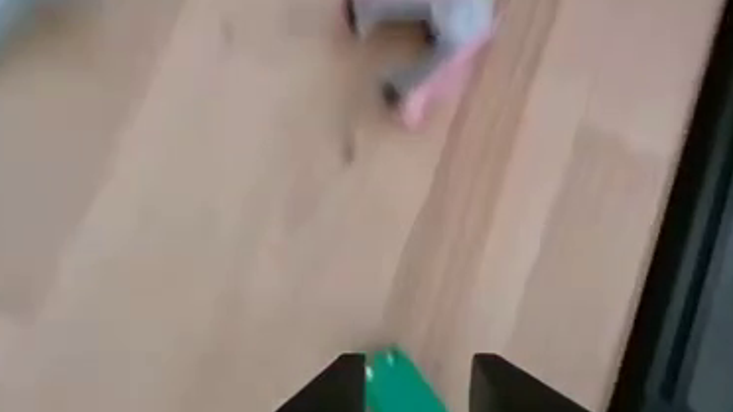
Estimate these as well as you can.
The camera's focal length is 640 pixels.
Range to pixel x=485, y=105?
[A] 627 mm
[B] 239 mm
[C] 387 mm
B
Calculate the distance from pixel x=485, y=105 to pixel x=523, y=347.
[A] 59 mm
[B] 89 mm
B
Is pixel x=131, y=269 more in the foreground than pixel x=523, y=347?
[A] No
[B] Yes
B
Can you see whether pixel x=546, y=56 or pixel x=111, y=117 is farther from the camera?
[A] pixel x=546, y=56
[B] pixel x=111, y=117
A
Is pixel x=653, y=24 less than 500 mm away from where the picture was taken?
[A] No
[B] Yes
B
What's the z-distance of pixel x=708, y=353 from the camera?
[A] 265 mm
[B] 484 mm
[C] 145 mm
A
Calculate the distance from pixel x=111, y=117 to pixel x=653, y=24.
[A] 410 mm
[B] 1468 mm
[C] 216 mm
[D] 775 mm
C
